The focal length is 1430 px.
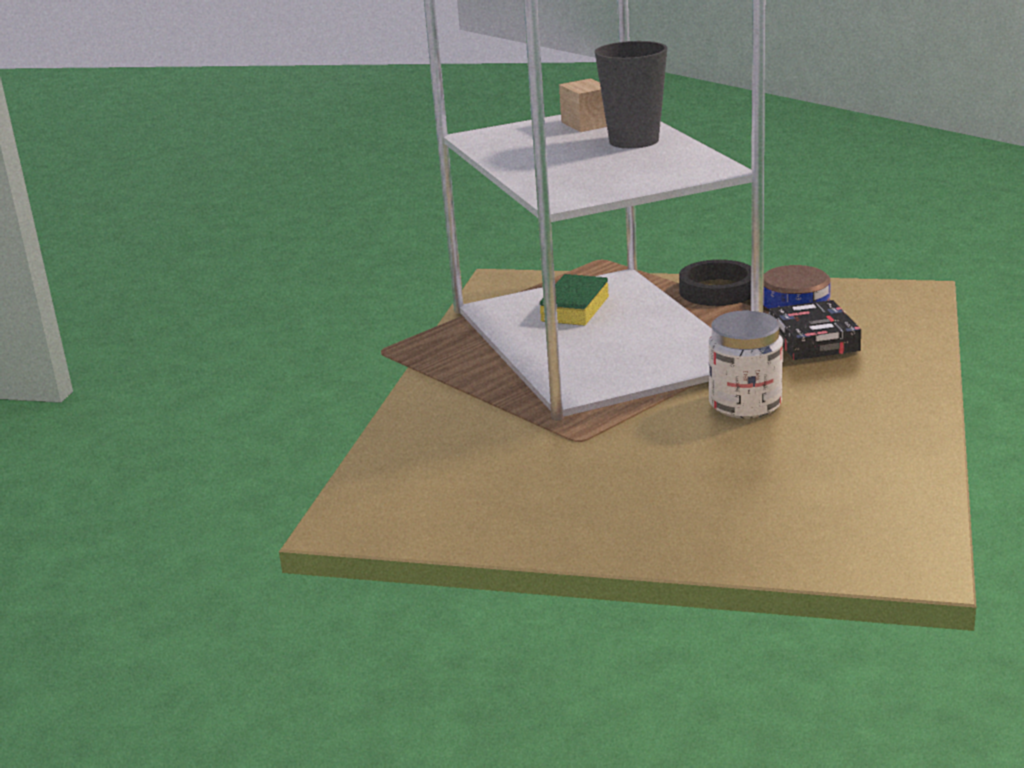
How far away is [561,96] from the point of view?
1.717 meters

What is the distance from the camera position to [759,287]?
1562 millimetres

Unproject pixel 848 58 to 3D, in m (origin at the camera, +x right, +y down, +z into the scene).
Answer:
(1.223, -1.183, 5.211)

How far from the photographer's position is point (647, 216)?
14.502 feet

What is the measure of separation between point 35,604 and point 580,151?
1.634 meters

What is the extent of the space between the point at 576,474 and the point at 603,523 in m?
0.098

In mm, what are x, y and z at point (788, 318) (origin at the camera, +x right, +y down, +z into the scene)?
(321, -76, 1663)

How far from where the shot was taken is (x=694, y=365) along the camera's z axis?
1615mm

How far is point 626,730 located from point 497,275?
811mm

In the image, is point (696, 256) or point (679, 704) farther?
point (696, 256)

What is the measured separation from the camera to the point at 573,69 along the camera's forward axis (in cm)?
612.2

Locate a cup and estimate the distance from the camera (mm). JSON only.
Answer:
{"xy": [632, 91], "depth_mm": 1584}

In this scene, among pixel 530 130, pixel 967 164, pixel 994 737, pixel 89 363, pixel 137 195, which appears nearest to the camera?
pixel 530 130

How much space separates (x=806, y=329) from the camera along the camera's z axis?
1632mm

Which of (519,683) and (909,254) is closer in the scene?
(519,683)

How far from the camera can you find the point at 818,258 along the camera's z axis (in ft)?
13.170

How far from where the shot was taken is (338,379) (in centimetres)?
353.1

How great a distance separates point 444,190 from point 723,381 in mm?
454

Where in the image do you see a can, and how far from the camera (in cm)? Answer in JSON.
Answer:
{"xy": [795, 286], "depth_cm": 172.9}
